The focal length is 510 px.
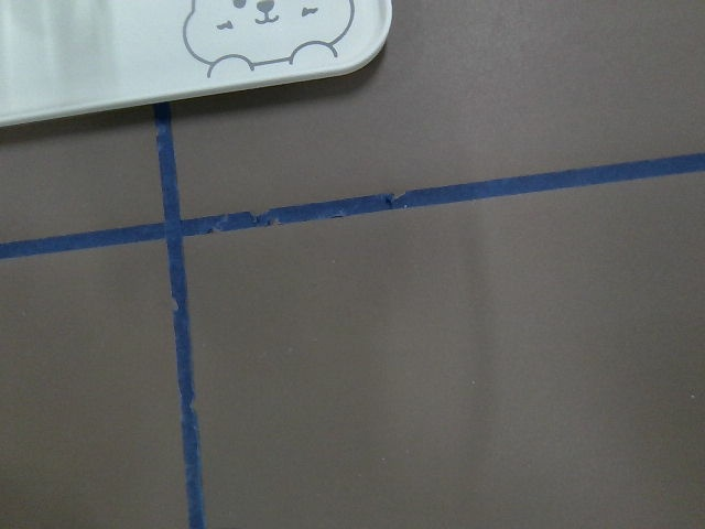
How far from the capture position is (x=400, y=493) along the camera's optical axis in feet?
0.933

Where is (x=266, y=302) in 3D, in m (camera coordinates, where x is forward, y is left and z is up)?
(0.298, 0.051, -0.023)

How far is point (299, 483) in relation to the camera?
0.951 ft

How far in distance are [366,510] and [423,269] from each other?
0.139 m

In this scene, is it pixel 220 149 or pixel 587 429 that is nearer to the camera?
pixel 587 429

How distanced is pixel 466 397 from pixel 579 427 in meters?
0.063

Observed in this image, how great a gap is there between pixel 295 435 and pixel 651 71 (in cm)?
28.8

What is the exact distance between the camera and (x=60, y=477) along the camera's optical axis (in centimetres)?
30.3

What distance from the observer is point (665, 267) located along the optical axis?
0.279 meters

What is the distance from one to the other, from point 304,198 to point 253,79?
76 millimetres

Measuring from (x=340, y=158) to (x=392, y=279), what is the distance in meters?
0.077

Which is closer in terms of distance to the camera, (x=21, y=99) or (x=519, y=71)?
(x=519, y=71)

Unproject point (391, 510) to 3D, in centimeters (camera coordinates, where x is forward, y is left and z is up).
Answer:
(28.4, -2.1, -13.8)

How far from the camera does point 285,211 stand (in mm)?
300

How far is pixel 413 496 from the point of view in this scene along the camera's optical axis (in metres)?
0.284

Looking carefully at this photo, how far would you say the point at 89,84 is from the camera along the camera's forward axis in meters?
0.314

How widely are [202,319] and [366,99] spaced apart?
0.161 meters

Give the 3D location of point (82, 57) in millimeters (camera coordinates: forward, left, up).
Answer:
(316, 169, 127)

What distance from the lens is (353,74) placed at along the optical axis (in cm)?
30.1

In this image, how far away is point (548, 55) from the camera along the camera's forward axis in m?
0.291
